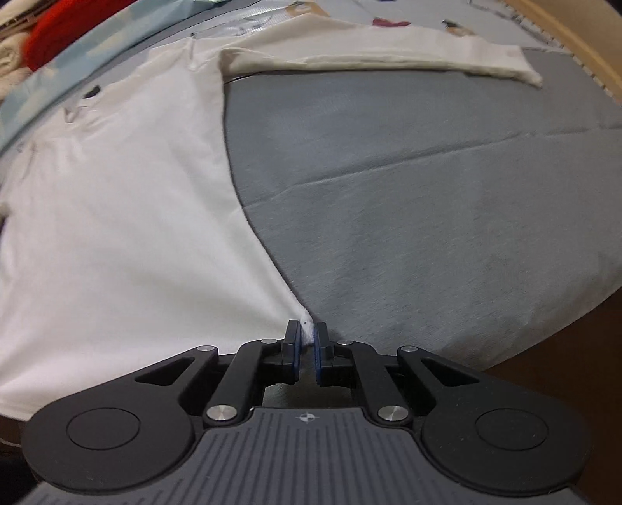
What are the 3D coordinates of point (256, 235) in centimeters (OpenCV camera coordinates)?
(-3.8, -1.9, 21.7)

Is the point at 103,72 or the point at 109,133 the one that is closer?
the point at 109,133

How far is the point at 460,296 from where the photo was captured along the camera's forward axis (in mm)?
179

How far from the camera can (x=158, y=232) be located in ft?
0.748

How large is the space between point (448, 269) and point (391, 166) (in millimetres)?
97

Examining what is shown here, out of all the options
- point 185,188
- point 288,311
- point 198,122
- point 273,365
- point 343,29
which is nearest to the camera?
point 273,365

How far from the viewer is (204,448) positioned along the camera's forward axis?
45 millimetres

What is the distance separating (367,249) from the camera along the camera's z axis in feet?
0.655

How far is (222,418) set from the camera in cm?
5.5

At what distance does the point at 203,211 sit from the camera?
0.755 ft

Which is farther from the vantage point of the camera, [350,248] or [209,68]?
[209,68]

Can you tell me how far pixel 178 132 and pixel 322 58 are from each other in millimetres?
189

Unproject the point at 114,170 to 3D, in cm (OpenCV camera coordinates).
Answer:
(-21.6, -10.1, 26.4)

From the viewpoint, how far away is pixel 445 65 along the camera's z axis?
269mm

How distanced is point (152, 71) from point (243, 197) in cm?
37.1

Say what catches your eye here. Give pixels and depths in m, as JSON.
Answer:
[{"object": "grey cover", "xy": [427, 194], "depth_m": 0.211}]

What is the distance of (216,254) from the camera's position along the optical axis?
21.2 cm

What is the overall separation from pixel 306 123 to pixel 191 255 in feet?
0.527
